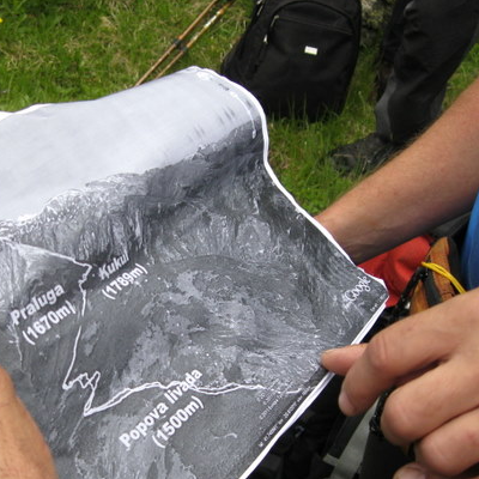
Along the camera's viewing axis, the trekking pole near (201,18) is 10 feet out.
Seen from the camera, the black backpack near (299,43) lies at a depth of 9 feet.
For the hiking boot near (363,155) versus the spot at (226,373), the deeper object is the hiking boot near (363,155).
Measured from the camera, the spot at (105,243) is 4 feet away.
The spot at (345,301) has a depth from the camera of 5 feet.
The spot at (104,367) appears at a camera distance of 4 feet.
